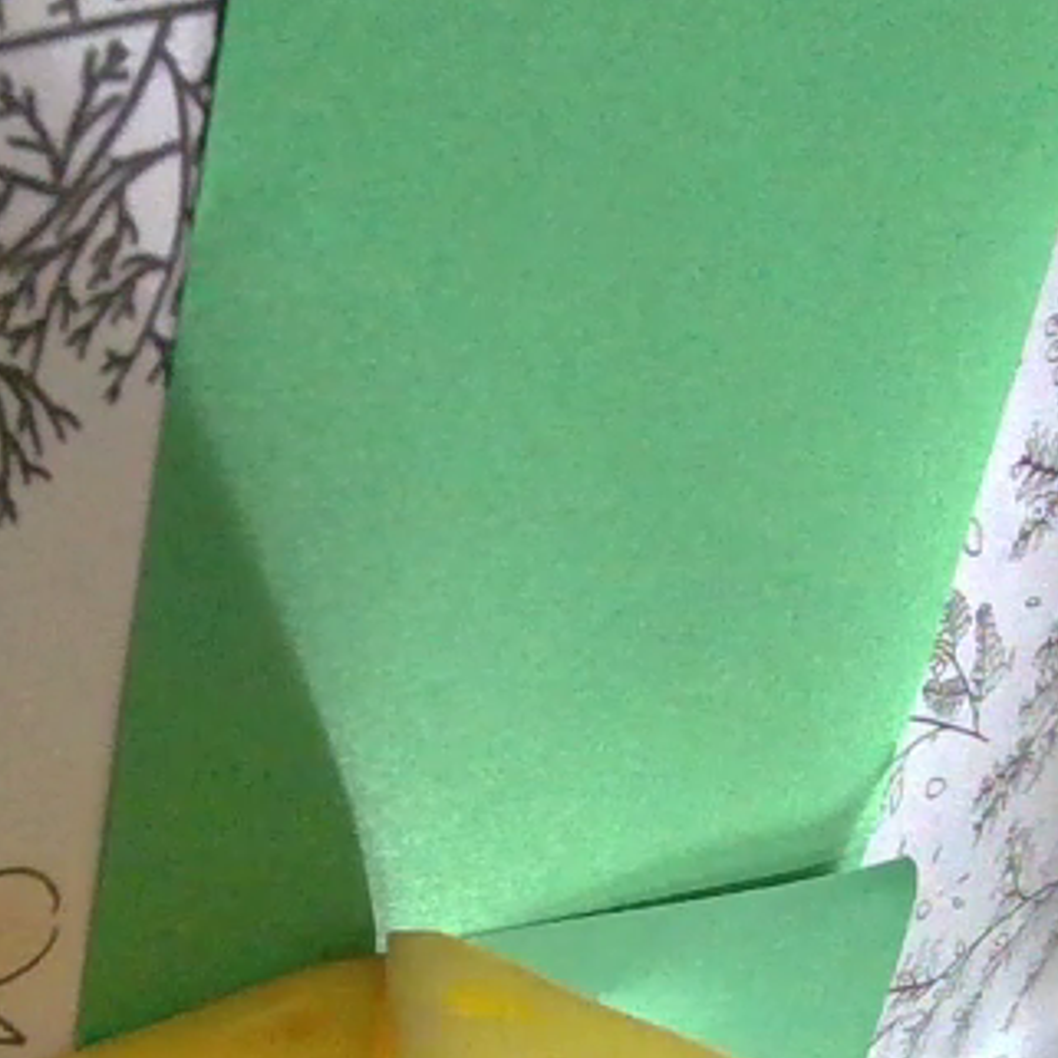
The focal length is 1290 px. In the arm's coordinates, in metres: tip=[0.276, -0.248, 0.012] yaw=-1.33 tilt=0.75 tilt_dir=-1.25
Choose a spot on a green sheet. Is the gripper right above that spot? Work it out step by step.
Green sheet: at (660, 77)
Where the gripper would land: (372, 1002)
Gap right in the picture ≈ 0.024 m
Gap up in the picture ≈ 0.063 m
Picture right, in the arm's axes = (cos(yaw), sin(yaw)) = (cos(-1.33), sin(-1.33)) = (0.238, -0.971)
Picture up, in the arm's axes = (-sin(yaw), cos(yaw)) = (0.971, 0.238)
Move = gap right × picture right + gap up × picture up = 0.024 × (0.238, -0.971) + 0.063 × (0.971, 0.238) = (0.067, -0.008) m
Target = tip + move = (0.276, -0.248) + (0.067, -0.008) = (0.343, -0.256) m
Distance to move = √(0.067² + (-0.008)²) = 0.067 m
Lined up (within 0.02 m)? 0.067 ≥ 0.02, so no
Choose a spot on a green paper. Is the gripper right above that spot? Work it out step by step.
Green paper: at (766, 973)
Where the gripper would land: (372, 1002)
Gap right in the picture ≈ 0.058 m
Gap up in the picture ≈ -0.032 m (measured parallel to the ground, though from here the point appears above the landing spot)
Picture right, in the arm's axes = (cos(yaw), sin(yaw)) = (cos(-1.33), sin(-1.33)) = (0.238, -0.971)
Picture up, in the arm's axes = (-sin(yaw), cos(yaw)) = (0.971, 0.238)
Move = gap right × picture right + gap up × picture up = 0.058 × (0.238, -0.971) + (-0.032) × (0.971, 0.238) = (-0.017, -0.064) m
Target = tip + move = (0.276, -0.248) + (-0.017, -0.064) = (0.259, -0.312) m
Distance to move = √((-0.017)² + (-0.064)²) = 0.066 m
Lined up (within 0.02 m)? 0.066 ≥ 0.02, so no
